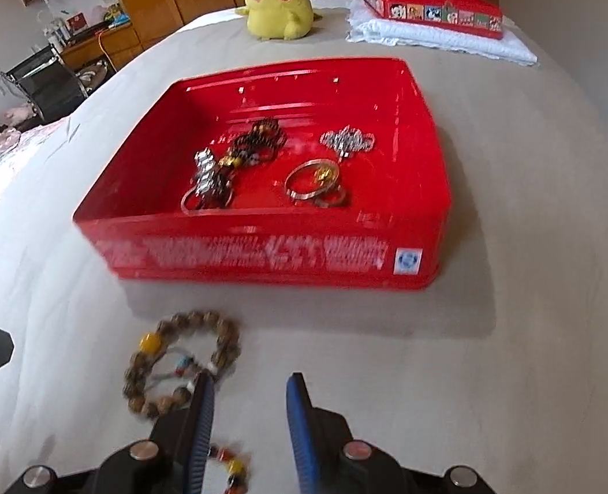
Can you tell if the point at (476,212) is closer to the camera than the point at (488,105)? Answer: Yes
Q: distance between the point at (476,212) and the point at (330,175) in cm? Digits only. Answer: 12.3
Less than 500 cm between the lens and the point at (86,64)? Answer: Yes
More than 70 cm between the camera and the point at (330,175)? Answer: No
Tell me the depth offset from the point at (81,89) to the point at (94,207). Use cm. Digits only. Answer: -158.8
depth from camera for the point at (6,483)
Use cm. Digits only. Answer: 14.4
